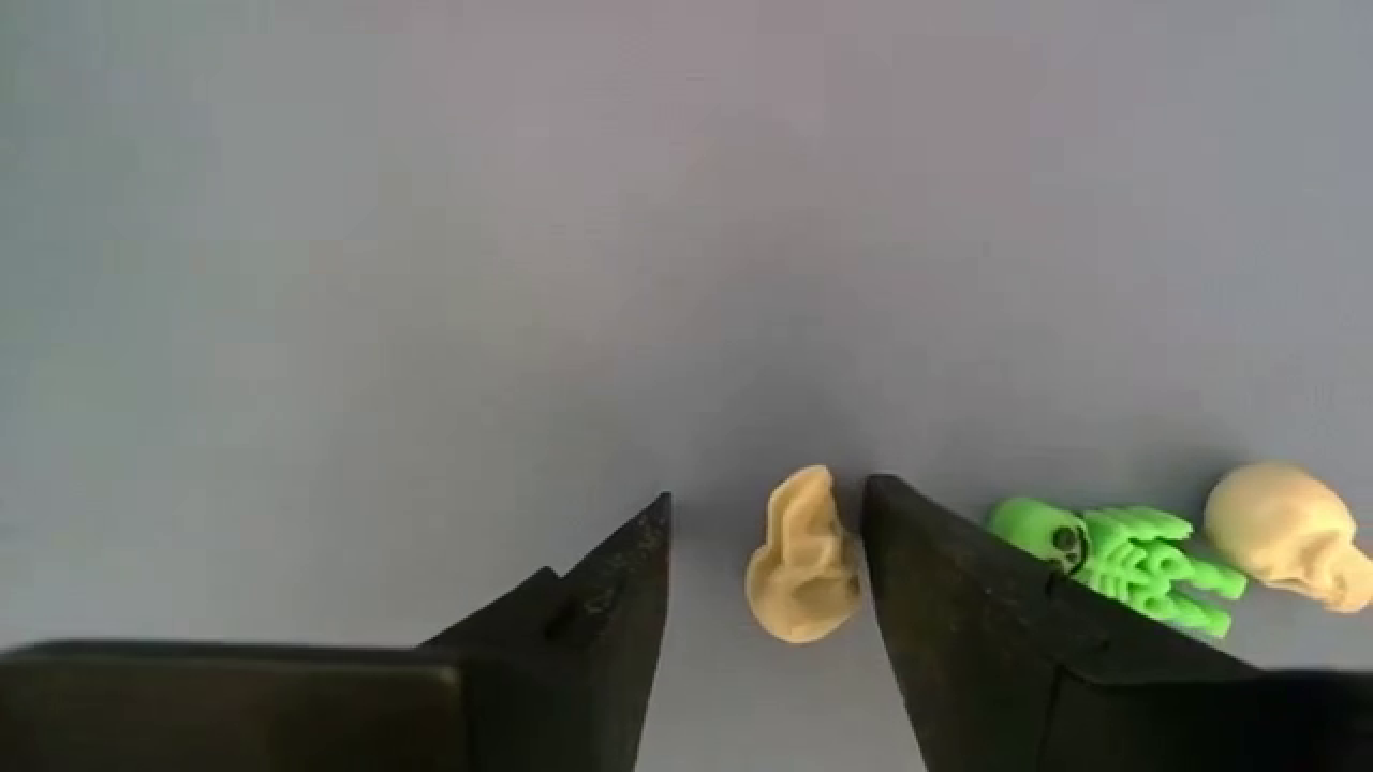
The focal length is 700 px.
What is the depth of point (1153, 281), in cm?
10.2
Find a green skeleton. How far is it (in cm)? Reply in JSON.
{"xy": [1116, 562], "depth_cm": 9.6}
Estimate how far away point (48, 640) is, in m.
0.110
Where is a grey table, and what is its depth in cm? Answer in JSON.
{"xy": [642, 215], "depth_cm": 10.2}
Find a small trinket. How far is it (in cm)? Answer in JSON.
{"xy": [805, 560], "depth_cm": 9.7}
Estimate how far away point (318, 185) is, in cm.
10.1
